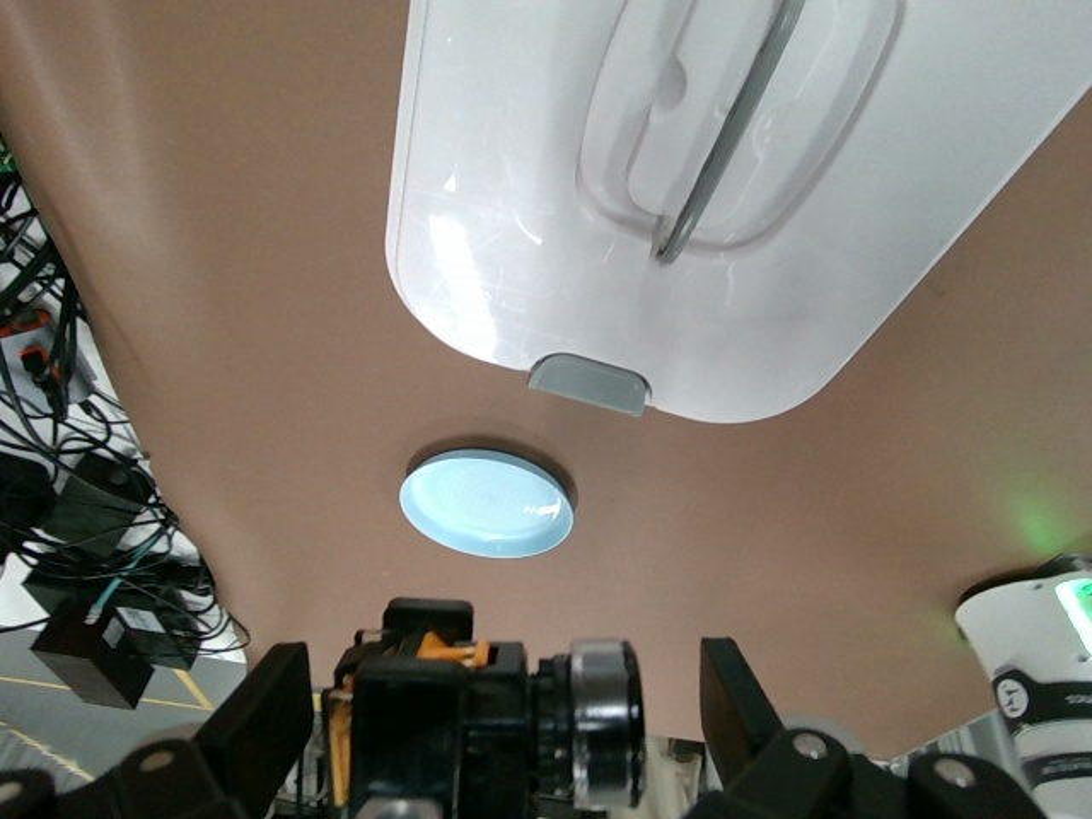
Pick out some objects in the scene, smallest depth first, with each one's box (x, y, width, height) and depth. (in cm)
white plastic container: [387, 0, 705, 423]; 26.6 cm
light blue plate: [399, 449, 174, 109]; 71.1 cm
black power adapter: [43, 452, 111, 106]; 77.9 cm
black power adapter: [0, 452, 56, 109]; 78.6 cm
black power adapter: [31, 606, 123, 104]; 95.5 cm
black power adapter: [22, 568, 179, 103]; 101.0 cm

